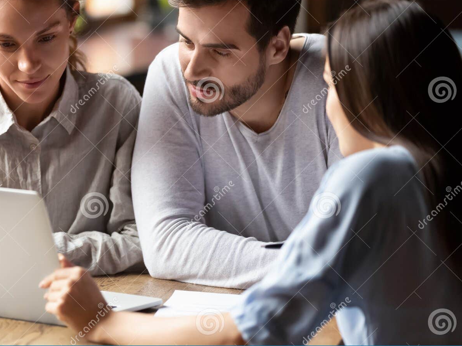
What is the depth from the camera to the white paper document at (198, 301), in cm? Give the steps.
Edge pixels: (163, 304), (241, 299)
Actual span across the view ≈ 10.7 cm
Apparent span = √((241 - 163)² + (304 - 299)²) = 78 px
Focal length ≈ 2450 px
Depth = focal length · actual span / apparent span = 2450 · 10.7 / 78 = 336.1 cm
